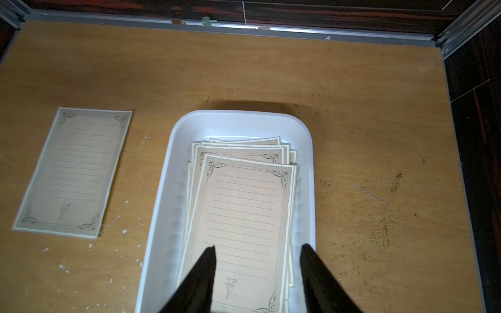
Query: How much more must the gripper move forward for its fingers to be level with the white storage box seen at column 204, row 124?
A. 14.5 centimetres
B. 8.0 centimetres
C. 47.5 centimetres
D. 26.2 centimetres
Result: D.
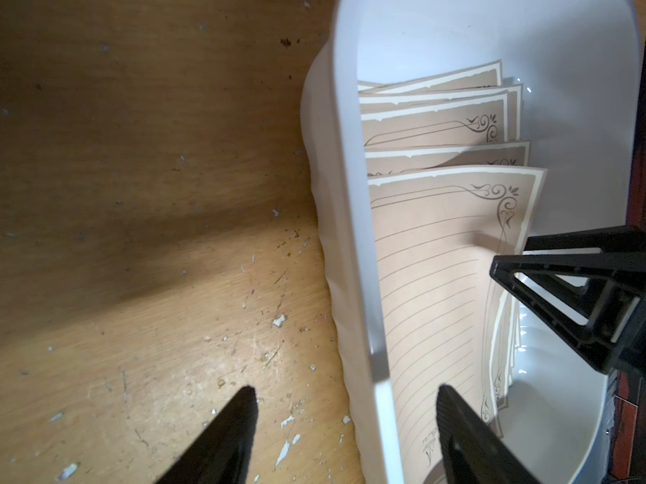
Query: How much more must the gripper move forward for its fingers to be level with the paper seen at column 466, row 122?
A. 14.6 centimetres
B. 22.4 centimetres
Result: A.
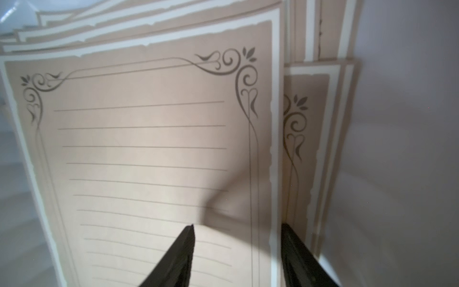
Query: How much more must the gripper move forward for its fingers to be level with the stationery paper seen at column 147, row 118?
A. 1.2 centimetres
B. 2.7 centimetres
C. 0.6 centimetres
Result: B.
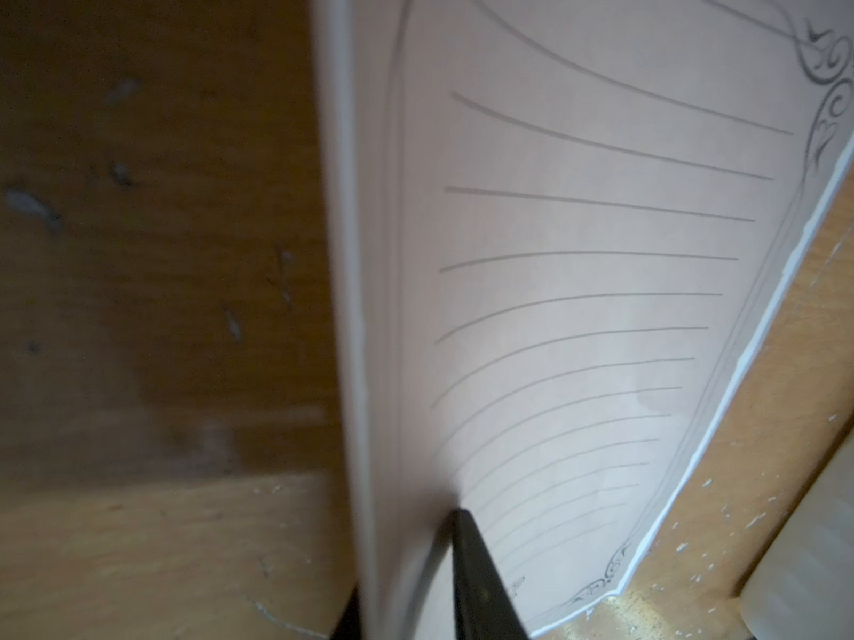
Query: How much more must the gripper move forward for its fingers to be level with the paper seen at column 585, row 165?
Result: 2.2 centimetres
